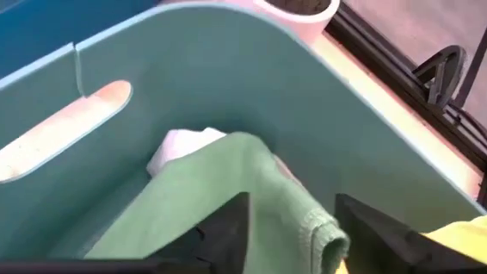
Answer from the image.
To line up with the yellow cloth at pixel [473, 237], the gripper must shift right.
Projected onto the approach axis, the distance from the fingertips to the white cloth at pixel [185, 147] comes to 0.043 meters.
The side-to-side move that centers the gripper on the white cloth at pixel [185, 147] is 0.053 meters to the left.
